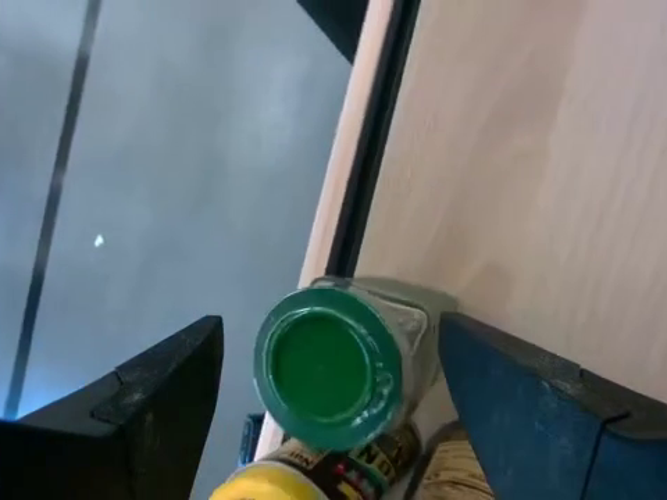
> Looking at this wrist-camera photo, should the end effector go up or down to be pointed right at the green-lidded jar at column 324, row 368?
Needs to go down.
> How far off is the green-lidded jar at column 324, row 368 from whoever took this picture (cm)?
Its depth is about 12 centimeters.
